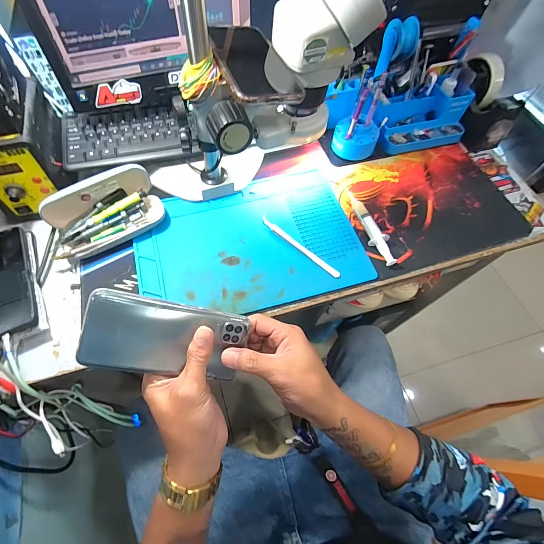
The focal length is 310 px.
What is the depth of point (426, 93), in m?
0.465
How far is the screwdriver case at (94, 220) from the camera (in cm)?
46.1
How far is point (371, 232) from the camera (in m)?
0.475
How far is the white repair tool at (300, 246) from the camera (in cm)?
46.9
